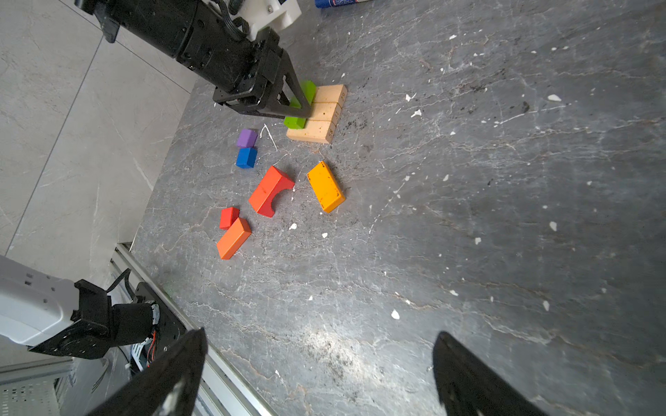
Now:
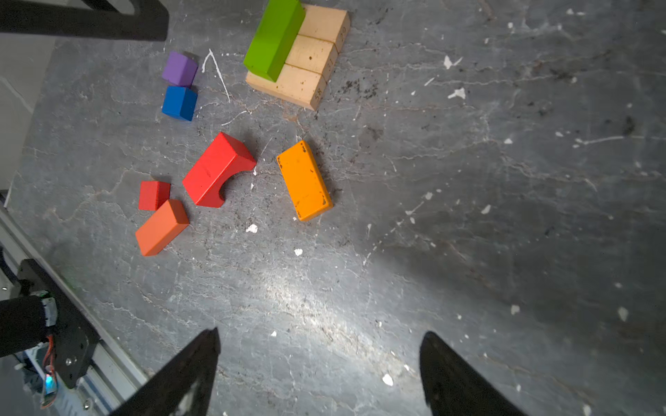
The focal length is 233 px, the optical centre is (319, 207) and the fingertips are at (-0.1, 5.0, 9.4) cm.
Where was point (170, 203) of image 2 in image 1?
[239, 219]
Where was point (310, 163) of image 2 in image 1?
[327, 173]
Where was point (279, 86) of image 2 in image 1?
[306, 133]
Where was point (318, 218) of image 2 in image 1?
[336, 209]
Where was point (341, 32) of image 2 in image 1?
[341, 95]
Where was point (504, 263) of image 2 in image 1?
[464, 210]
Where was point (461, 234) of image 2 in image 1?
[432, 197]
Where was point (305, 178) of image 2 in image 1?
[325, 183]
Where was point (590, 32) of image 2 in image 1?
[489, 62]
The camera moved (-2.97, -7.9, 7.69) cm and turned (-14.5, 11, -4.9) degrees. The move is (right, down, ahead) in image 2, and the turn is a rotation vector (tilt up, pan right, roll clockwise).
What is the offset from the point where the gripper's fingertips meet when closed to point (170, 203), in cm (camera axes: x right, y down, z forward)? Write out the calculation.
In image 1: (239, 219)
Lens distortion: small
With the camera's turn undone = (239, 219) rotated by (14.5, -11, 4.9) degrees = (184, 148)
Disparity in y = 148 − 203 = -55 px
Pixels from centre = 148 − 207 = -59 px
Depth = (focal length × move down − pixels from centre × move ahead) ÷ disparity = (233 × (-7.9) − (-59) × 7.69) ÷ (-55) = (-1840.7 − (-453.71)) ÷ (-55) = -1386.99 ÷ (-55) = 25.2 cm
Right of the camera = (x − centre x) × depth ÷ focal length = (170 − 319) × 25.2 ÷ 233 = -16.1 cm
Down from the camera = (y − centre y) × depth ÷ focal length = (203 − 207) × 25.2 ÷ 233 = -0.4 cm
From the fingertips = (right, down, depth) − fingertips = (-16.1, -0.4, 25.2) − (-0.1, 5.0, 9.4) = (-16.0, -5.4, 15.8) cm
Between the fingers? no
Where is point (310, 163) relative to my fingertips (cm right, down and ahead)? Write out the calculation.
In image 1: (327, 173)
Lens distortion: small
With the camera's turn undone = (327, 173) rotated by (14.5, -11, 4.9) degrees = (287, 107)
Disparity in y = 107 − 163 = -56 px
Pixels from centre = 107 − 207 = -100 px
Depth = (focal length × move down − pixels from centre × move ahead) ÷ disparity = (233 × (-7.9) − (-100) × 7.69) ÷ (-56) = (-1840.7 − (-769)) ÷ (-56) = -1071.7 ÷ (-56) = 19.1 cm
Right of the camera ≈ -0.7 cm
Down from the camera ≈ -3.4 cm
From the fingertips = (right, down, depth) − fingertips = (-0.7, -3.4, 19.1) − (-0.1, 5.0, 9.4) = (-0.6, -8.4, 9.7) cm
Between the fingers? no
